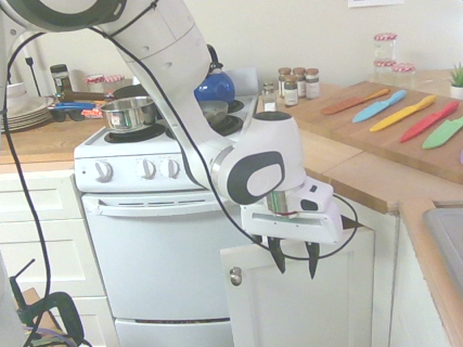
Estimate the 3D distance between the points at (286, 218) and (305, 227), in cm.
3.9
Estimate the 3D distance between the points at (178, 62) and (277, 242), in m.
0.45
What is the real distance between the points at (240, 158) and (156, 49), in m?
0.22
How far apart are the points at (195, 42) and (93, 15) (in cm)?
15.1
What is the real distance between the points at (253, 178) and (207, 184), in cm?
9.8
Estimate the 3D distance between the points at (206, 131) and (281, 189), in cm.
16.6
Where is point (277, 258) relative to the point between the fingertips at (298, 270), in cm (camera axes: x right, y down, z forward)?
-4.5, -2.6, -0.4
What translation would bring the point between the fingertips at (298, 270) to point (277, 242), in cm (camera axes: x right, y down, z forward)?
-4.5, -6.3, -2.3
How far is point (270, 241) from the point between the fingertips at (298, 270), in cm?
8.8
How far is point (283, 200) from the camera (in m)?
0.76
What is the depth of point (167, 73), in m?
0.55
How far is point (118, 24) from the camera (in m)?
0.51
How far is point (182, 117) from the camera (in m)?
0.70
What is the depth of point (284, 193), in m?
0.75
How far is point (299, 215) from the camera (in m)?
0.79
